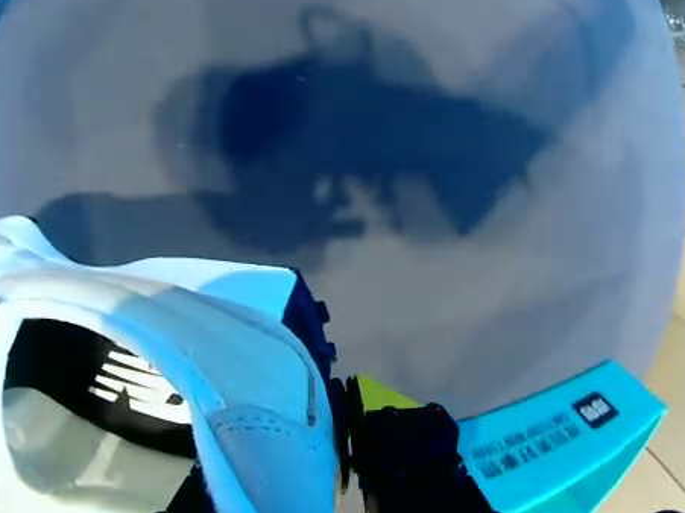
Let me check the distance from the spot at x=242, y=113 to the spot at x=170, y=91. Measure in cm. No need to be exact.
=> approximately 6 cm
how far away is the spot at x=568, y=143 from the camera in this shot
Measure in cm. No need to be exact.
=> approximately 25 cm
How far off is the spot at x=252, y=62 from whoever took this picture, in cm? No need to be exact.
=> approximately 20 cm
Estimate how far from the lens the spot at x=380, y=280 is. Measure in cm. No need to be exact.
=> approximately 26 cm
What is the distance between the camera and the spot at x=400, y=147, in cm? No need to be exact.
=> approximately 23 cm
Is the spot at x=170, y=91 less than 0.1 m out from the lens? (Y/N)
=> N
